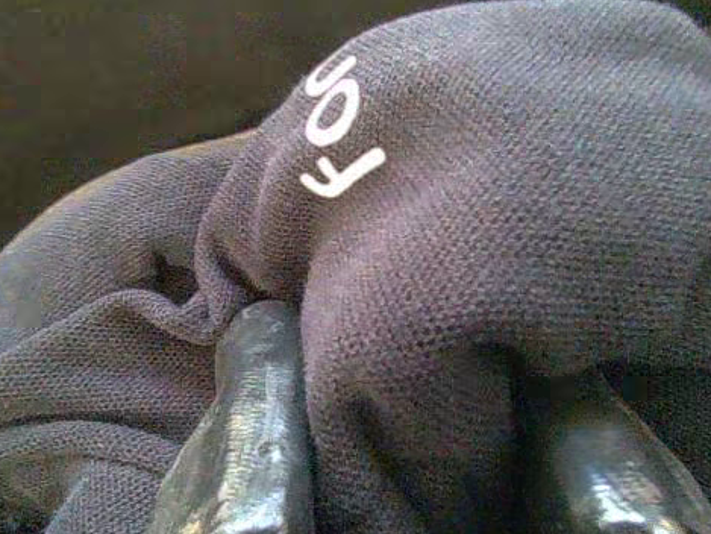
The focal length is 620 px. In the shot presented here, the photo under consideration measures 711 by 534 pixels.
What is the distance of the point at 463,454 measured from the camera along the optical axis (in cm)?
6.8

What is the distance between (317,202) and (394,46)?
0.02m

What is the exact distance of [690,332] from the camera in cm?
6.7

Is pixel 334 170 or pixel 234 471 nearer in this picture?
pixel 234 471

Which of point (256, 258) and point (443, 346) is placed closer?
point (443, 346)

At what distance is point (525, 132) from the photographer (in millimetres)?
66

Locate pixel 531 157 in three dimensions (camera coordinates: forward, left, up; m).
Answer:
(0.064, -0.018, 0.011)

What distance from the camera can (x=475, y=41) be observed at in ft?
0.24

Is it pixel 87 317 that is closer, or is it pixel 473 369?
pixel 473 369

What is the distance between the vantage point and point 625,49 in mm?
71

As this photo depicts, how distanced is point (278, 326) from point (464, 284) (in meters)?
0.04

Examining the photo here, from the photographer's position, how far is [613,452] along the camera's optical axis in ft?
0.21

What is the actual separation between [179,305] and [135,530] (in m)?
0.04

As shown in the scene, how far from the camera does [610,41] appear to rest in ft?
0.23

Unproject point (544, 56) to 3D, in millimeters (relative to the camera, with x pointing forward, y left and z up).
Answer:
(70, -22, 24)

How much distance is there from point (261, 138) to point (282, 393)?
43mm

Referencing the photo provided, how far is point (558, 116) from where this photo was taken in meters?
0.07

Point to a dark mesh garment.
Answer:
[529,157]
